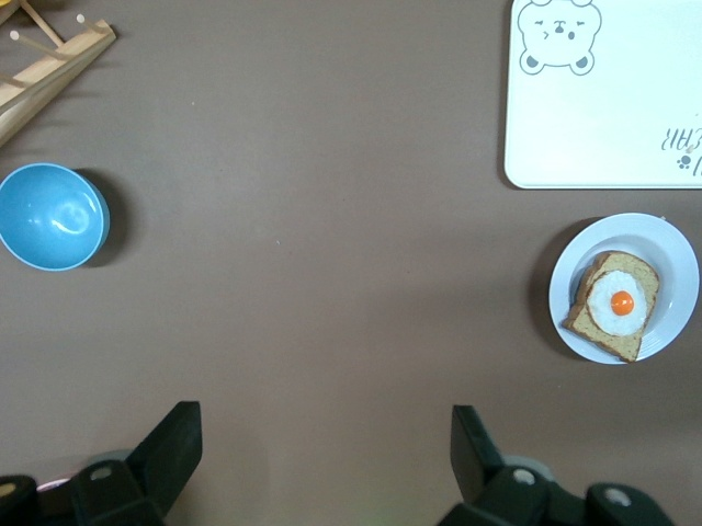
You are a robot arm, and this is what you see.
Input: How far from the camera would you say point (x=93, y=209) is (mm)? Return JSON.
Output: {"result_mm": 567}
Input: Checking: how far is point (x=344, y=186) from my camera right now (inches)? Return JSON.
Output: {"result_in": 23.3}
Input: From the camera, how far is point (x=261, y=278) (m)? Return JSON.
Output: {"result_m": 0.606}
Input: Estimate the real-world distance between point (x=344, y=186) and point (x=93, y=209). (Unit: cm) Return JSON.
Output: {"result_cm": 34.0}
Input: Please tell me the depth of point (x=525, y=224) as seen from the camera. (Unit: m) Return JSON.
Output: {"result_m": 0.613}
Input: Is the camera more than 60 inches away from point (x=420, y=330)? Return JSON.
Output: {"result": false}
